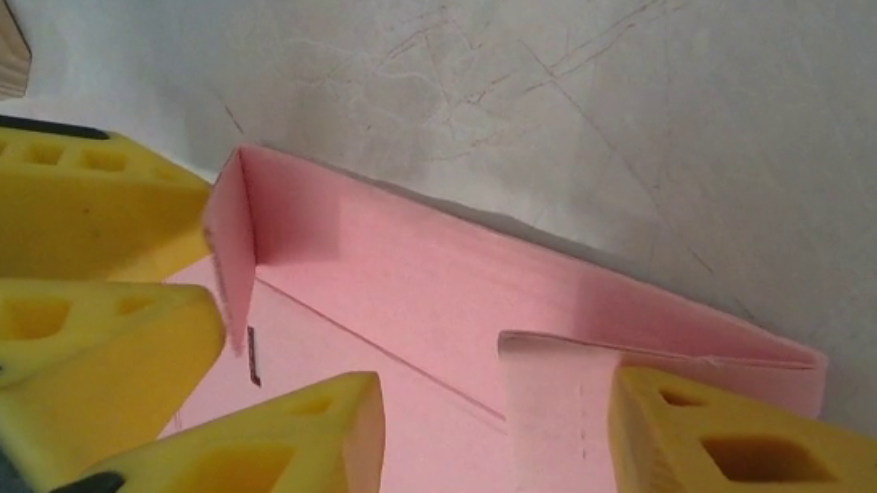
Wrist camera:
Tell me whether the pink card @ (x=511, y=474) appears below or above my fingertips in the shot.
below

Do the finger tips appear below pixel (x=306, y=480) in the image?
no

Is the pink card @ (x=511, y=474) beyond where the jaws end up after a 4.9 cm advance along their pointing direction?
no

